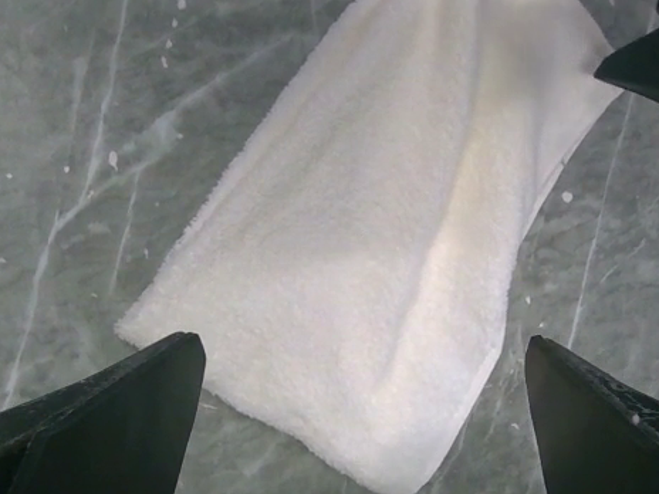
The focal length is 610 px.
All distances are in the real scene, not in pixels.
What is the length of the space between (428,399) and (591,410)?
0.210 m

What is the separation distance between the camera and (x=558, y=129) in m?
0.344

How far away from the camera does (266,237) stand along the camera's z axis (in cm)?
29.4

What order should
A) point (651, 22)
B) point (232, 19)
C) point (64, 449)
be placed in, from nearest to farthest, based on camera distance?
1. point (64, 449)
2. point (232, 19)
3. point (651, 22)

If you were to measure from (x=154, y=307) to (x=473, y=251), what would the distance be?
0.517 feet

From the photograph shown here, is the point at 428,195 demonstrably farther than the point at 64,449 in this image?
Yes

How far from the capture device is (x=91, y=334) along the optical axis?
28.8 cm

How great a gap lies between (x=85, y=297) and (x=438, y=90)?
19.8 cm

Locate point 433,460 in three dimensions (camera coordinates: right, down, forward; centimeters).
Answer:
(5.2, 10.7, 29.7)

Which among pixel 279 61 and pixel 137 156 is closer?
pixel 137 156

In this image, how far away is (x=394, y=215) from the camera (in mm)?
312

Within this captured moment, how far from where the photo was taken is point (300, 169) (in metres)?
0.304

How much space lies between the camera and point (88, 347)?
0.943 ft

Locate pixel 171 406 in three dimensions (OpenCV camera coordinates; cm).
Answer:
(-3.3, 3.4, 13.0)

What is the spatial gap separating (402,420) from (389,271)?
0.075 m

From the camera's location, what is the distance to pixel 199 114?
305mm

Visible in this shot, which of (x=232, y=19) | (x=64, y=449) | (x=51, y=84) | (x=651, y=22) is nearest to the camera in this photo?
(x=64, y=449)

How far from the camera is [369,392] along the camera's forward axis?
0.298m

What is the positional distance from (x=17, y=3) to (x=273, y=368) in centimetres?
19.7

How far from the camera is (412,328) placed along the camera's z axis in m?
0.309

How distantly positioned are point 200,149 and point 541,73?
0.621ft

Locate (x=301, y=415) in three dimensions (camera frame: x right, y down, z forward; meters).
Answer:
(-0.013, 0.080, 0.290)

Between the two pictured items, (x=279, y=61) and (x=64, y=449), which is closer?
(x=64, y=449)
